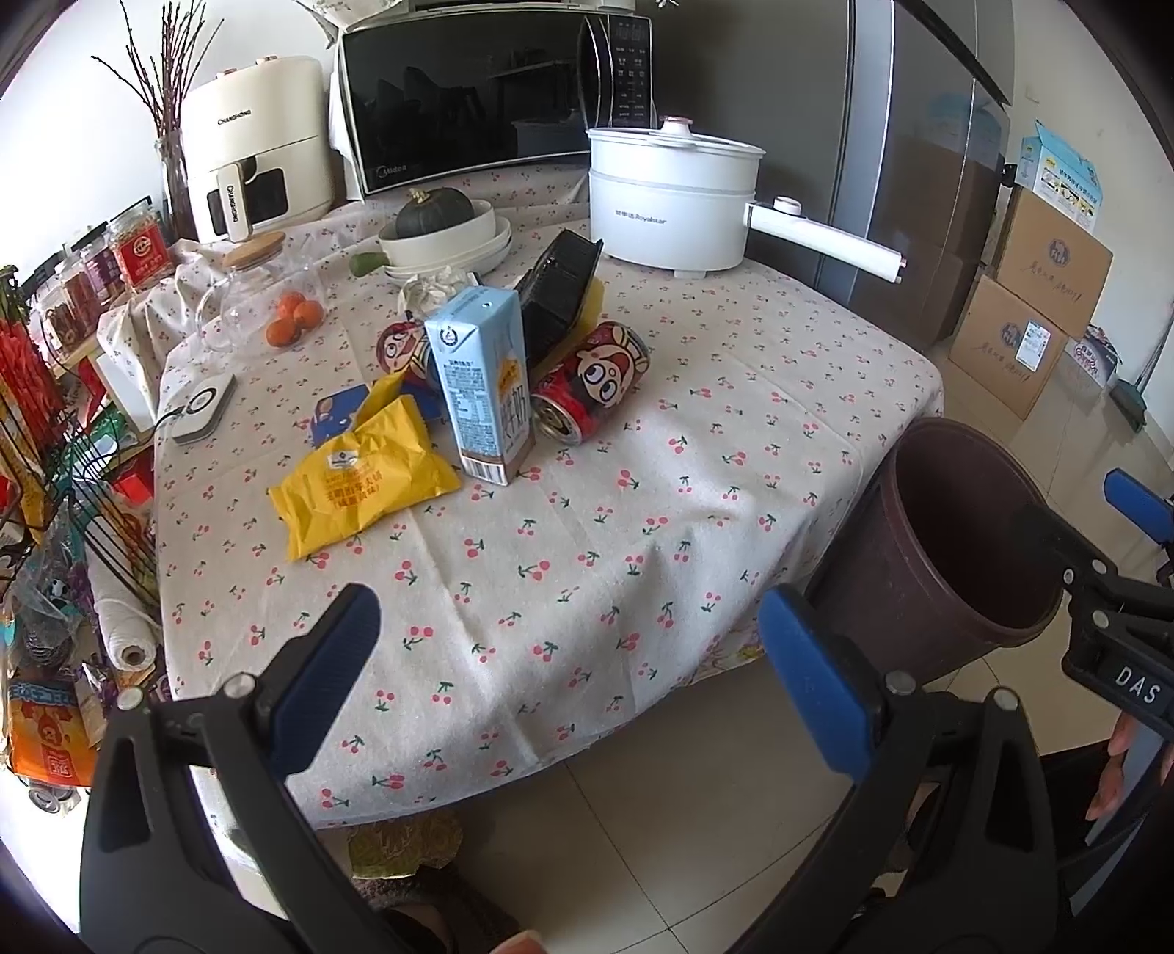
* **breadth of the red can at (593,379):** 2 inches.
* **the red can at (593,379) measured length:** 4 inches.
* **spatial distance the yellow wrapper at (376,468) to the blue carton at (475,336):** 5 inches.
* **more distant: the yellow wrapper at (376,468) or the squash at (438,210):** The squash.
